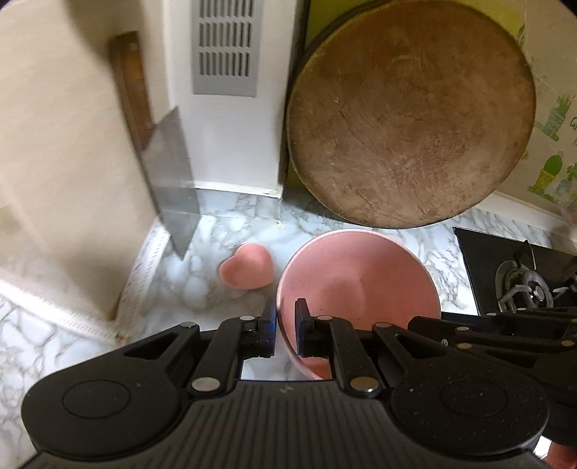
If one sentence says the cleaver is not left of centre and another says the cleaver is not right of centre, which sentence is correct, the first or the second?
the second
Poking the round wooden cutting board @ 411,119 so it moves toward the image's vertical centre line: left or right side?
right
Which half of the photo should I crop off to remove the part of the round wooden cutting board @ 411,119, right or left?
right
Would nudging the camera leftward bring the cleaver closer to the middle of the view?
yes
